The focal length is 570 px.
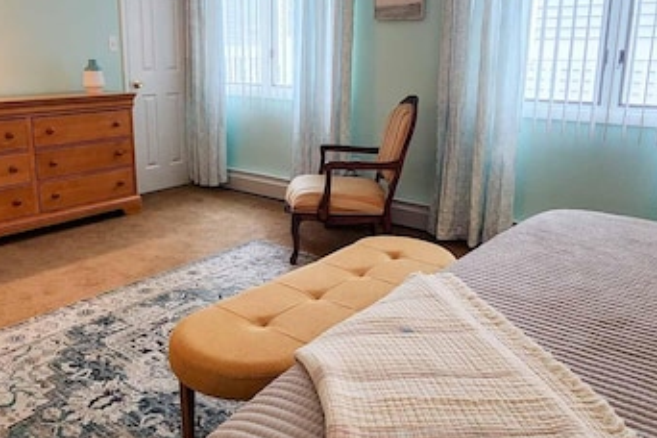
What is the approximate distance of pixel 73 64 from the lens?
4.16 metres

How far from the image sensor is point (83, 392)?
206 cm

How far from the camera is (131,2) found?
14.6 feet

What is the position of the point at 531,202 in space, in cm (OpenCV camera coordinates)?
(122, -11, 358)

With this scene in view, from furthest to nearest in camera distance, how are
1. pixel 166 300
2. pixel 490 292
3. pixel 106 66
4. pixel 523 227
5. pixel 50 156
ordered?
pixel 106 66 → pixel 50 156 → pixel 166 300 → pixel 523 227 → pixel 490 292

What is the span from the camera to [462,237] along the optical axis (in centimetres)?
379

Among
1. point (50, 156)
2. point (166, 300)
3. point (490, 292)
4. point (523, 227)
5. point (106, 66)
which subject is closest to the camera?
point (490, 292)

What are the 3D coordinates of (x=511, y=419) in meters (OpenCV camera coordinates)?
(0.27, 0.29, 0.89)

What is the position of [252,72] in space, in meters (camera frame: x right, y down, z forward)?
(-0.66, -1.26, 4.68)

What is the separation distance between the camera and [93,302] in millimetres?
2753

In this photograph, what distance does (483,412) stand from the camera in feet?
2.97

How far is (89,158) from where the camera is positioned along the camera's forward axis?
386cm

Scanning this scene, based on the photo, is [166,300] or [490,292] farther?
[166,300]

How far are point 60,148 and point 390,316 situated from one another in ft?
10.5

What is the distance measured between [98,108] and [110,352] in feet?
7.07

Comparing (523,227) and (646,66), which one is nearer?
(523,227)

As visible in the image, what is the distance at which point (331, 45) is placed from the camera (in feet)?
13.2

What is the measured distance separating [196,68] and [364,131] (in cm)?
172

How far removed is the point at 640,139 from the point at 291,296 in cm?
231

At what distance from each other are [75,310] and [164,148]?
2.57 m

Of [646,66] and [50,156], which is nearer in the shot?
[646,66]

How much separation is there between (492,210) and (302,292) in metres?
1.98

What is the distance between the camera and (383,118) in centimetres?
403
